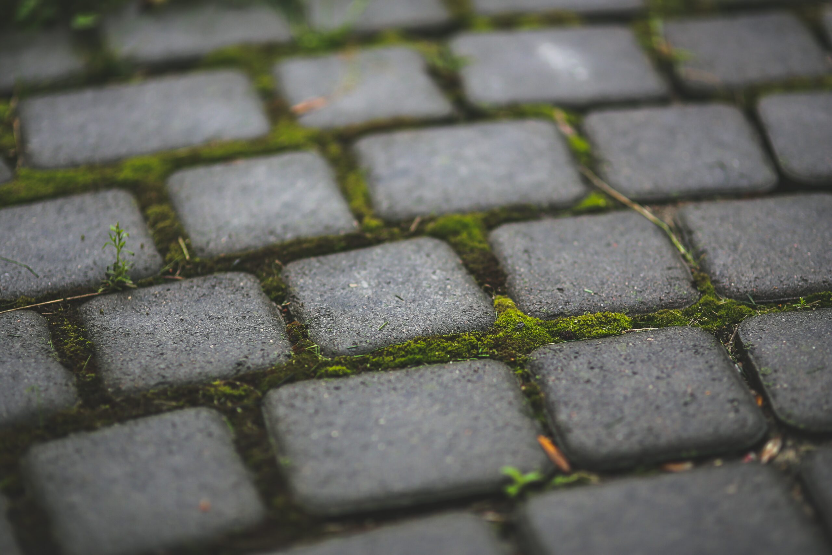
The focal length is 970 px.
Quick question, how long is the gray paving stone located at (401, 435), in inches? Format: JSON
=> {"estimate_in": 5.3}
